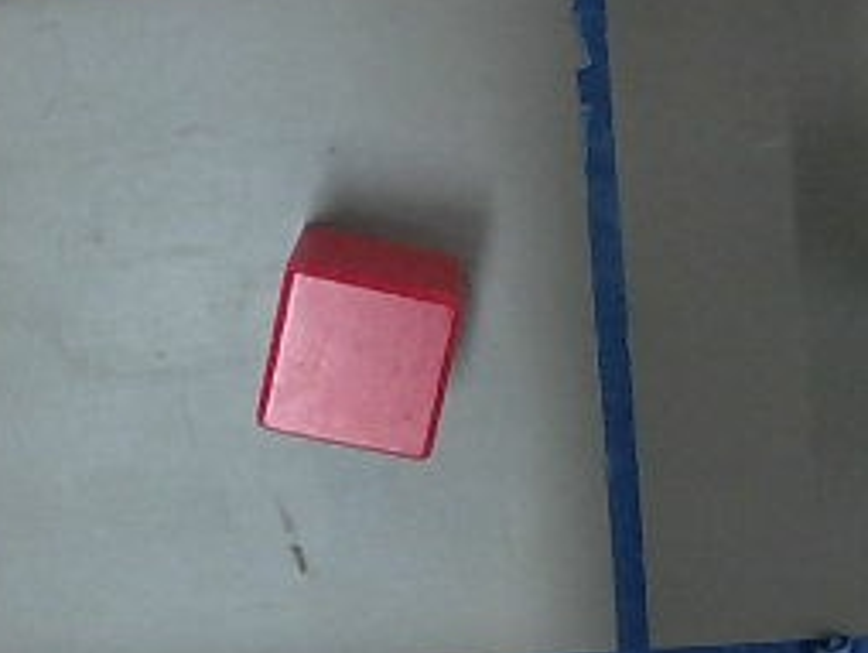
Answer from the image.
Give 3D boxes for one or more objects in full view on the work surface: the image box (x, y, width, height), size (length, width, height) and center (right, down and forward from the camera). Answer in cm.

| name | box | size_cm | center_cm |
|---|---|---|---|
| red block | [260, 226, 205, 232] | [5.1, 4.9, 5.1] | [-2.0, 0.1, 45.5] |

